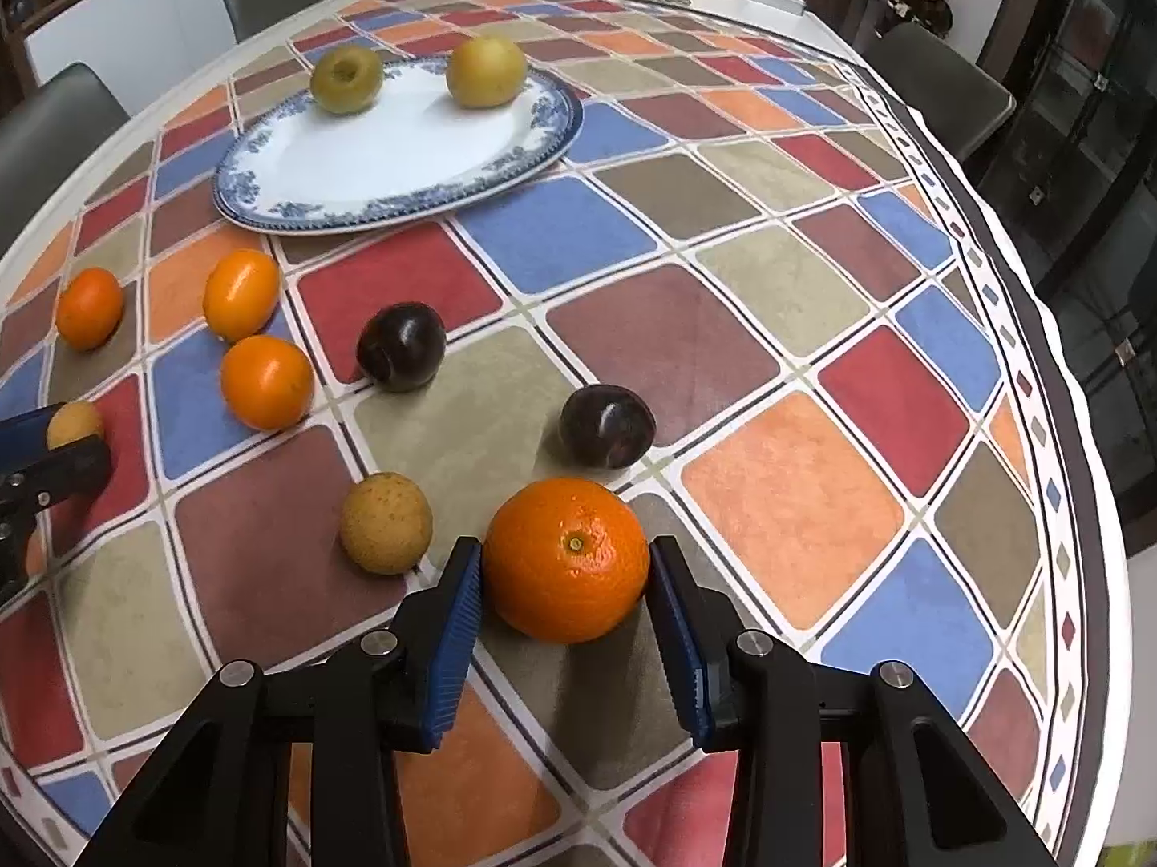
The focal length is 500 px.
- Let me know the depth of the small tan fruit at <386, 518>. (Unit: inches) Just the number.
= 4.6
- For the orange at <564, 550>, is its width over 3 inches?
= no
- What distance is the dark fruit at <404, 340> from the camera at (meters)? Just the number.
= 0.141
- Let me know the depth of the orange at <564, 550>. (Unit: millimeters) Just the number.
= 103
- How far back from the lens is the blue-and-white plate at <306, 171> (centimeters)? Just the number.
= 22.2
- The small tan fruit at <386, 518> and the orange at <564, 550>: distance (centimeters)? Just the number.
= 4.7
